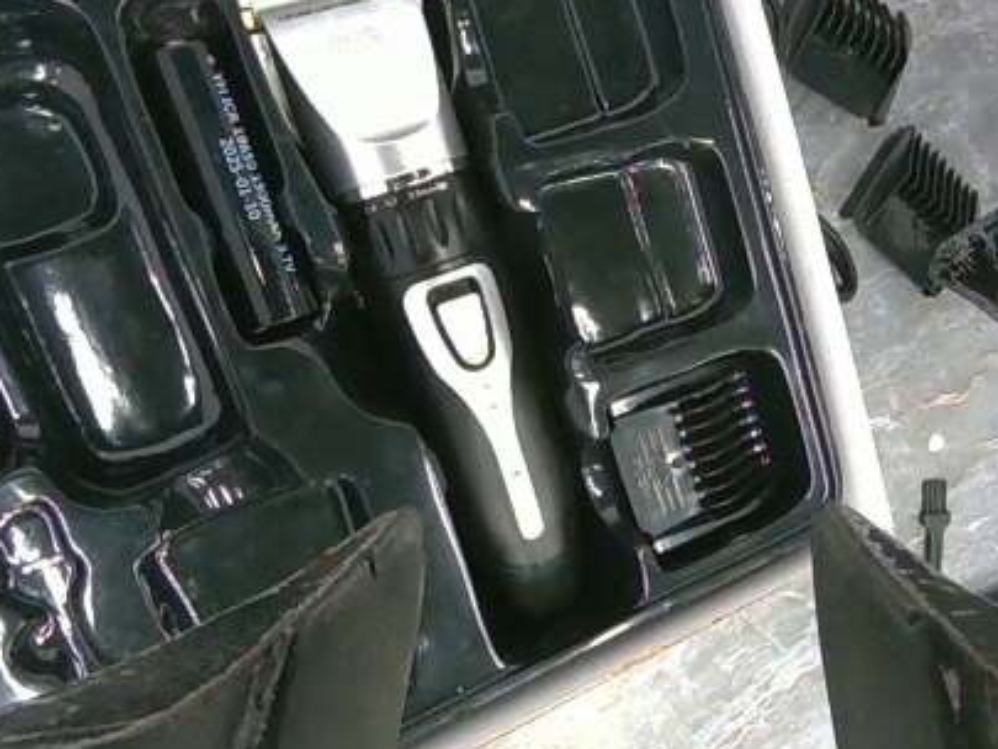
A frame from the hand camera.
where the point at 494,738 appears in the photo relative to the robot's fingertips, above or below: Below.
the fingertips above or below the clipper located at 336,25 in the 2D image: Below.
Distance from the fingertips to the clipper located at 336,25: 0.16 m.
